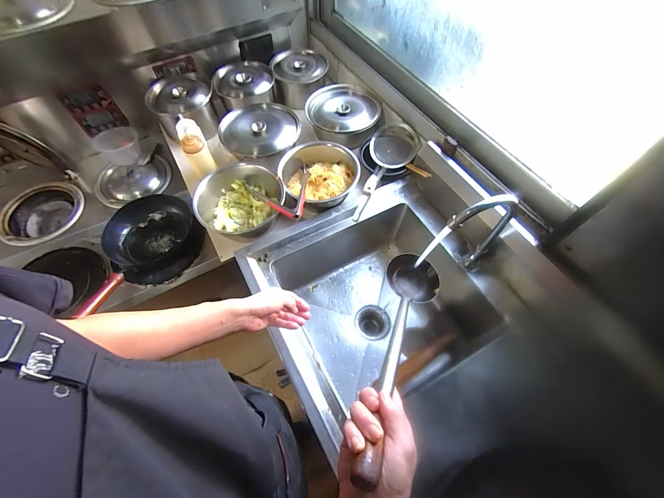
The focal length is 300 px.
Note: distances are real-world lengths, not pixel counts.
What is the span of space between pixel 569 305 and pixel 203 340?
0.854m

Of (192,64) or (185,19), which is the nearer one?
(185,19)

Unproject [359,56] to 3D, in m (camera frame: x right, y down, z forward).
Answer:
(0.109, -0.754, 1.188)

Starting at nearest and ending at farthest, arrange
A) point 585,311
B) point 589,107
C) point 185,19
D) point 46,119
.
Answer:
point 585,311 < point 185,19 < point 46,119 < point 589,107

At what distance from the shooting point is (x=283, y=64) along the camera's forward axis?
1.190 m

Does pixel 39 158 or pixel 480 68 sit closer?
pixel 39 158

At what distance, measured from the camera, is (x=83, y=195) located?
45.53 inches

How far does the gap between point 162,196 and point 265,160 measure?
39.0 centimetres

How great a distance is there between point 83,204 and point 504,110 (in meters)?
2.071

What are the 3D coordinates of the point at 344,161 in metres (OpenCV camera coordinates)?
(0.041, -0.283, 0.976)

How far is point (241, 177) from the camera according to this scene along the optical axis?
37.53 inches

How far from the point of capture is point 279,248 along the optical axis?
852 millimetres

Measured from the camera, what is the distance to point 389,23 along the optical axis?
0.937 meters

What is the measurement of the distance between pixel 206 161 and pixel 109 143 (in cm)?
56.4

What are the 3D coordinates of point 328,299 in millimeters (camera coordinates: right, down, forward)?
(-11, 174, 1048)

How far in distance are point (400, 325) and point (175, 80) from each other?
118.7cm

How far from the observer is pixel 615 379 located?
69.2 centimetres

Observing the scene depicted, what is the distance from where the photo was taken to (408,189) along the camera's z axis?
0.963m

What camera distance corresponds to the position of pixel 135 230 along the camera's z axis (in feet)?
3.376

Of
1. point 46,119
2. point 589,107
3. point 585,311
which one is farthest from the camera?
point 589,107

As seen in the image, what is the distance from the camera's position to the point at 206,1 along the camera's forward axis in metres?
0.936

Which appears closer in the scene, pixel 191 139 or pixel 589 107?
pixel 191 139

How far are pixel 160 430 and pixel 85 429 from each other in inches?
2.49
